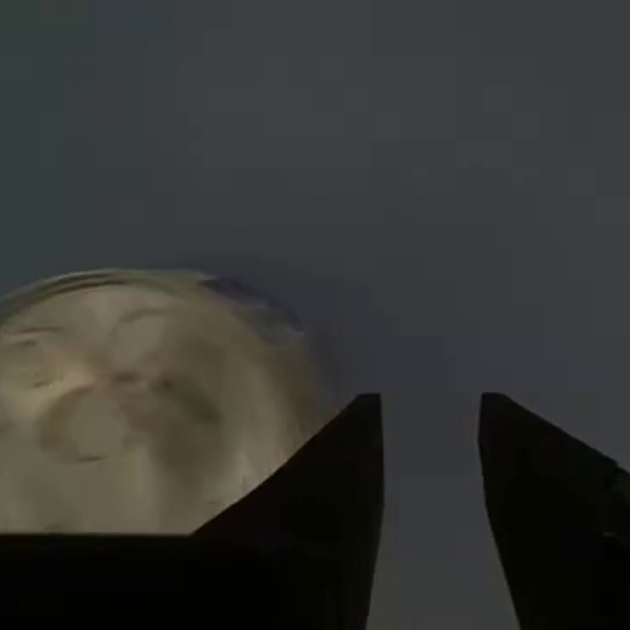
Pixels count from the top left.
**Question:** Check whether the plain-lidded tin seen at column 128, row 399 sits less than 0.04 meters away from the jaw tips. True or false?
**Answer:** False

